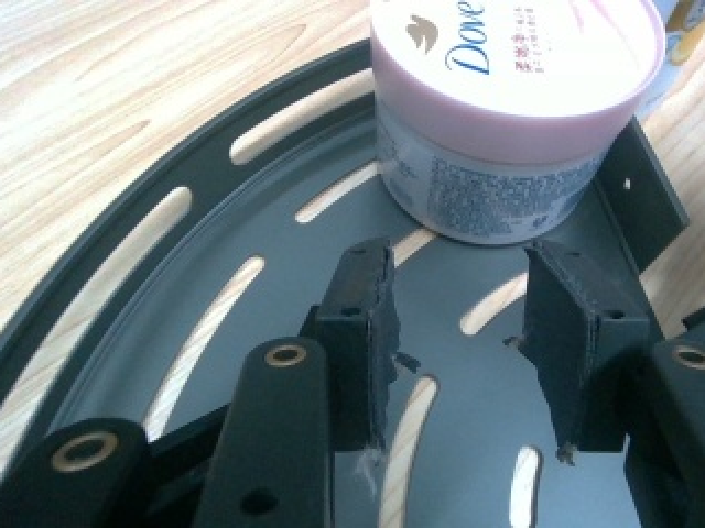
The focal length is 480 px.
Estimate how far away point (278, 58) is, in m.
0.244
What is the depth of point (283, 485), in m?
0.049
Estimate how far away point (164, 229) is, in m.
0.183
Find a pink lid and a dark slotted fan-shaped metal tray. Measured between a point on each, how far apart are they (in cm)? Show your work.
Pink lid: pixel (505, 108), depth: about 13.5 cm
Dark slotted fan-shaped metal tray: pixel (225, 331), depth: about 17.0 cm
Offset in the image plane: about 11.5 cm
Depth offset = 17.0 - 13.5 = 3.5 cm
Straight-line distance = sqrt(offset in the image plane^2 + depth offset^2) = sqrt(11.5^2 + 3.5^2) = 12.0 cm
